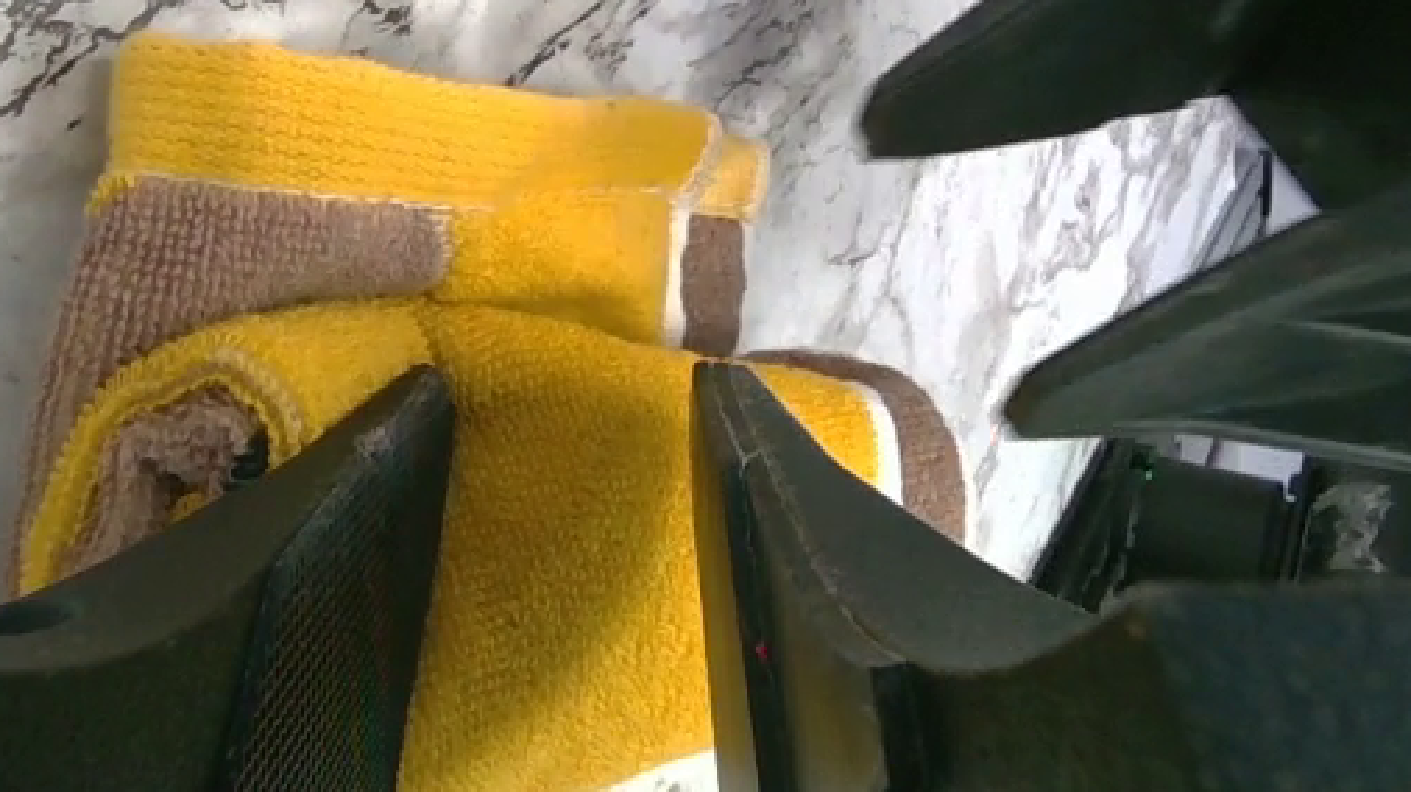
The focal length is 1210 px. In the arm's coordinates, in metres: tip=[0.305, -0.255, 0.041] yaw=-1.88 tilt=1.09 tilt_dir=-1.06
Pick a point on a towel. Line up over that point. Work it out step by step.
Towel: at (369, 221)
Going straight down, the gripper lands at: (562, 388)
Gap right in the image ≈ -0.017 m
Gap up in the image ≈ 0.022 m
Image right, in the arm's axes = (cos(yaw), sin(yaw)) = (cos(-1.88), sin(-1.88)) = (-0.304, -0.953)
Image up, in the arm's axes = (-sin(yaw), cos(yaw)) = (0.953, -0.304)
Move = gap right × image right + gap up × image up = -0.017 × (-0.304, -0.953) + 0.022 × (0.953, -0.304) = (0.026, 0.010) m
Target = tip + move = (0.305, -0.255) + (0.026, 0.010) = (0.331, -0.245) m
Distance to move = √(0.026² + 0.010²) = 0.028 m
Lined up before moving (within 0.02 m)? 0.028 ≥ 0.02, so no
